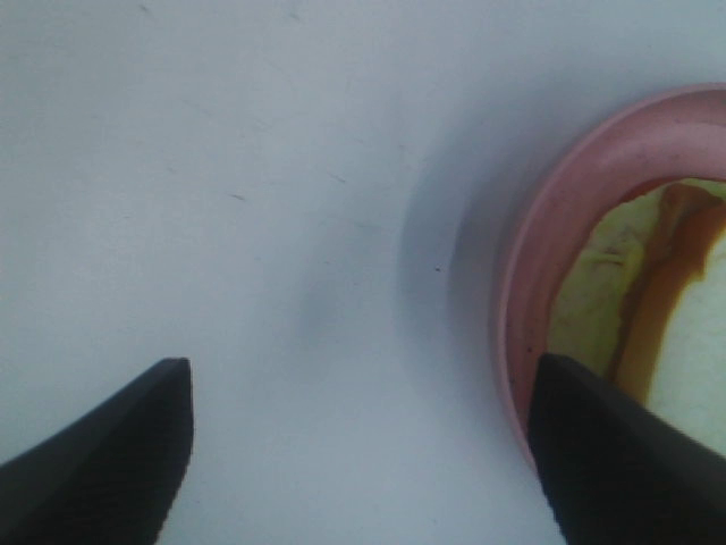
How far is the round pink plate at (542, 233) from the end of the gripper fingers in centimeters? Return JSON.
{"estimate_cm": 16.0}
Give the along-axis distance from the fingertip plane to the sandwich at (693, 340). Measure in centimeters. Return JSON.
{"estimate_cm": 9.3}
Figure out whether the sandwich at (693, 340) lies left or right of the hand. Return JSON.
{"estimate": "right"}
